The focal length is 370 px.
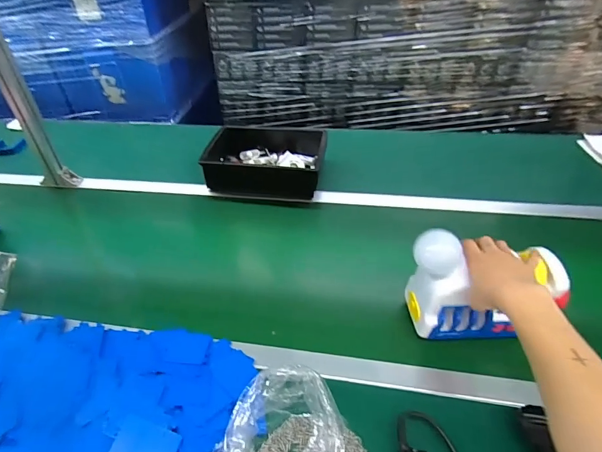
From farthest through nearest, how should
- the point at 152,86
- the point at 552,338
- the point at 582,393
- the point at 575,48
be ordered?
the point at 152,86, the point at 575,48, the point at 552,338, the point at 582,393

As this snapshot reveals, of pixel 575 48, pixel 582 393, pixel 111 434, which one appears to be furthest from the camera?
pixel 575 48

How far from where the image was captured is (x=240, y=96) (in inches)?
49.13

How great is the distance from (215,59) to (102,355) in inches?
37.51

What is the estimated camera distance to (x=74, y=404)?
48.2 centimetres

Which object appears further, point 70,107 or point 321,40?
point 70,107

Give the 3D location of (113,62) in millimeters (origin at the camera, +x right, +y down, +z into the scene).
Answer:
(-602, -520, 1153)

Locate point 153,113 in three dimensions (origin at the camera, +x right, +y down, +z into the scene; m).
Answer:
(-0.528, -0.397, 1.285)

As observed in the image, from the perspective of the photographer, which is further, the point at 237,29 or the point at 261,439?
the point at 237,29

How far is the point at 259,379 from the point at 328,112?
0.969 meters

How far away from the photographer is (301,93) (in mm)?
1227

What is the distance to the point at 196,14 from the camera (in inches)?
48.58

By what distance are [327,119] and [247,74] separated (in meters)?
0.295

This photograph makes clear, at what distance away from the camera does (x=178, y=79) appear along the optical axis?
1291 millimetres

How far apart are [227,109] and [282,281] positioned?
0.920 metres

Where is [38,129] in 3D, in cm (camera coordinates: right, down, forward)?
(-64.2, -23.4, 85.0)

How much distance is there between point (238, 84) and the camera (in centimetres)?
122.4

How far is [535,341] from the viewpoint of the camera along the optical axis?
0.395m

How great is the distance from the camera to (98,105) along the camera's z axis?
125.5 cm

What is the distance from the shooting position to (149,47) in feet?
3.660

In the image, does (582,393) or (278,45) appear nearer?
(582,393)

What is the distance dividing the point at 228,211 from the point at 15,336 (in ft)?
3.759

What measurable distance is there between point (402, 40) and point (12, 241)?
1451 millimetres
